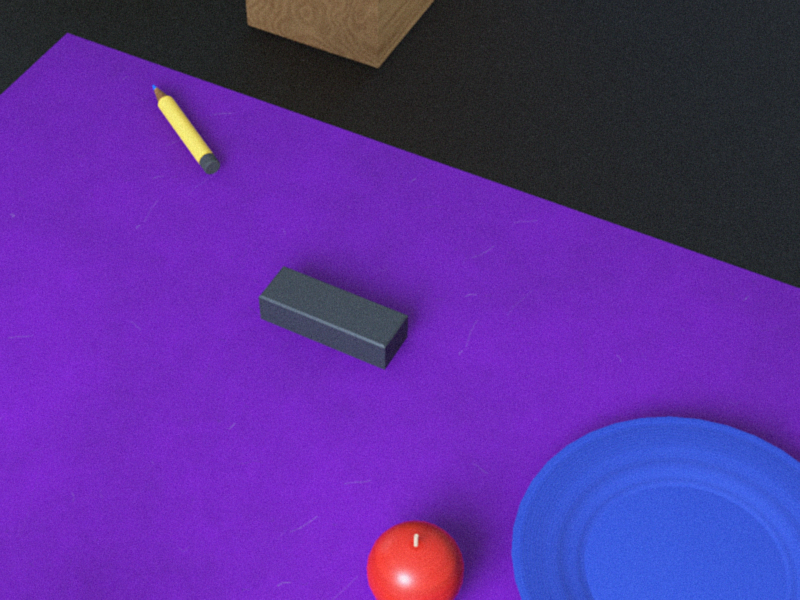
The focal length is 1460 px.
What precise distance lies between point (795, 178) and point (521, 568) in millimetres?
1535

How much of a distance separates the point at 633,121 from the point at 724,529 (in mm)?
1516

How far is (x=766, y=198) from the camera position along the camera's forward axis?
2281mm

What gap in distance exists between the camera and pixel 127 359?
1.061m

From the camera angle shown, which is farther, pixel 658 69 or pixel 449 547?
pixel 658 69

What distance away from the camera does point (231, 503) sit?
0.977 m

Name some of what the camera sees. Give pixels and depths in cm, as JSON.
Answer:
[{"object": "block", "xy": [334, 317], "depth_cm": 105.3}]

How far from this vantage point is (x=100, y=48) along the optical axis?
1301 mm

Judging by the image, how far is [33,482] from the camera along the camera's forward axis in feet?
3.240

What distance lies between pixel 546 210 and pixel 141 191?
12.85 inches

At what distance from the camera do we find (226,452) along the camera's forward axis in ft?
3.298

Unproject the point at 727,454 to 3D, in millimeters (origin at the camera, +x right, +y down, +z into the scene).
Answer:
(222, 105, 991)

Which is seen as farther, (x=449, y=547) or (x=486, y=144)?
(x=486, y=144)

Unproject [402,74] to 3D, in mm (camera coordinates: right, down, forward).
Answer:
(4, -383, 2478)

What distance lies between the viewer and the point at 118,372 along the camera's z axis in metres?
1.052

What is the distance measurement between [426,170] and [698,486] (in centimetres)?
36.3

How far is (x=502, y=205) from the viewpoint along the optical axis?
1170 millimetres

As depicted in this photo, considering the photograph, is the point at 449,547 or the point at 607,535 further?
the point at 607,535
